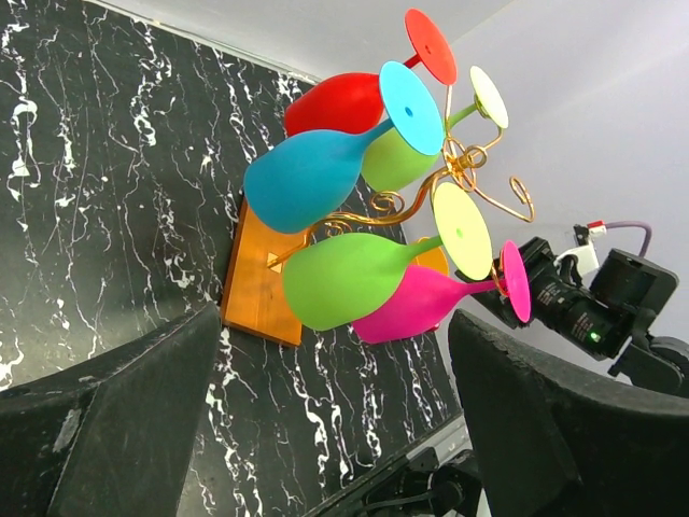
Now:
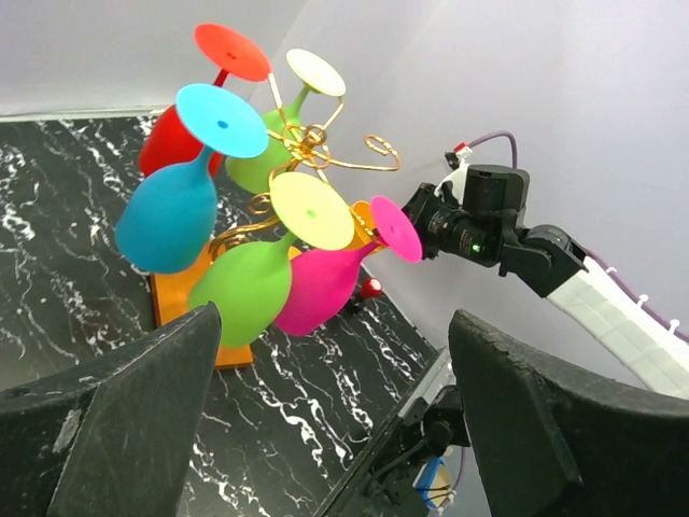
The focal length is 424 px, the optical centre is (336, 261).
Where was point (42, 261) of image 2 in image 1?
[153, 170]
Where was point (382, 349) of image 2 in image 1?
[414, 385]
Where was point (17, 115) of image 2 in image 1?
[180, 30]
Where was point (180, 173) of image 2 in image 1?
[340, 142]
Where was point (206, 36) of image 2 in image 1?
[414, 21]
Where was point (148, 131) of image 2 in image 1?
[283, 90]
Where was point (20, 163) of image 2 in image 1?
[168, 73]
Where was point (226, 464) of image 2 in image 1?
[240, 433]
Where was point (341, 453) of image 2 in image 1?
[344, 470]
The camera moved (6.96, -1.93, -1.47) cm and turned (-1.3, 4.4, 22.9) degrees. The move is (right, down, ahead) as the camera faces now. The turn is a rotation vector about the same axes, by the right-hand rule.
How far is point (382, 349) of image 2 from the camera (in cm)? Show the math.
Same point in image 1: (414, 385)
Lens distortion: small
Corrected for the turn = (414, 385) rotated by (1.3, -4.4, -22.9) degrees = (420, 340)
Shift in x = 420 − 382 = 38 px
Pixels from centre = 420 − 336 = 84 px
Depth = (focal length × move right − pixels from centre × move ahead) ÷ shift = (424 × 6.96 − 84 × (-1.47)) ÷ 38 = (2951.04 − (-123.48)) ÷ 38 = 3074.52 ÷ 38 = 80.9 cm
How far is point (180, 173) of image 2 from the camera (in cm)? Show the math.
Same point in image 1: (340, 142)
Lens distortion: small
Corrected for the turn = (340, 142) rotated by (1.3, -4.4, -22.9) degrees = (259, 145)
Shift in x = 259 − 180 = 79 px
Pixels from centre = 259 − 336 = -77 px
Depth = (focal length × move right − pixels from centre × move ahead) ÷ shift = (424 × 6.96 − (-77) × (-1.47)) ÷ 79 = (2951.04 − 113.19) ÷ 79 = 2837.85 ÷ 79 = 35.9 cm
